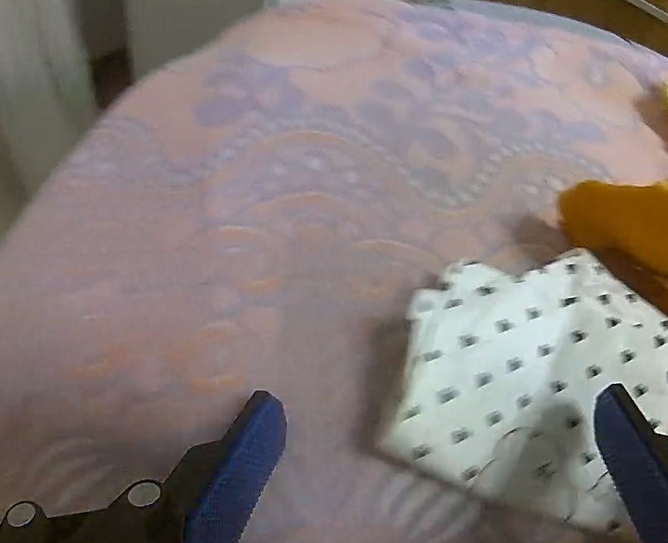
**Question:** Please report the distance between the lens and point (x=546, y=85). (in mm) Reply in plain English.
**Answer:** The camera is 226 mm from point (x=546, y=85).

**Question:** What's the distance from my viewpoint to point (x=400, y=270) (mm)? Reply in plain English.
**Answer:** Approximately 152 mm.

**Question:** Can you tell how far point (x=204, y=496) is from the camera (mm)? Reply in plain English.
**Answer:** 79 mm from the camera.

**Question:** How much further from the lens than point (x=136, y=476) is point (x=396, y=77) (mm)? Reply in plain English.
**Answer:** Roughly 104 mm.

